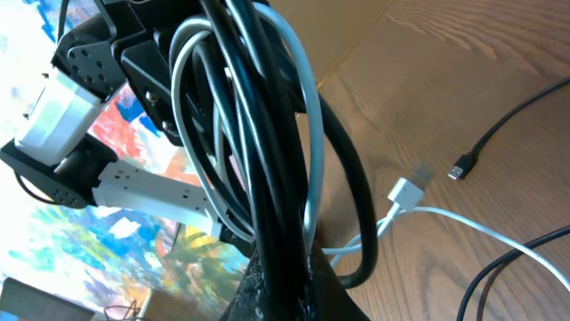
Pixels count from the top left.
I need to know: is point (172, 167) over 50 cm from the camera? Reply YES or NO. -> YES.
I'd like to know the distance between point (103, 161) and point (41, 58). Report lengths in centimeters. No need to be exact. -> 74 cm.
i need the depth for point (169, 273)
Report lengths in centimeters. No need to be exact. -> 144 cm.
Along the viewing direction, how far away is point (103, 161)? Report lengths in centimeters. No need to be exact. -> 43 cm.
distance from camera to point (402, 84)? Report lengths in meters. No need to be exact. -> 0.55 m.
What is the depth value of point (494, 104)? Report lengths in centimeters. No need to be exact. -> 36 cm.
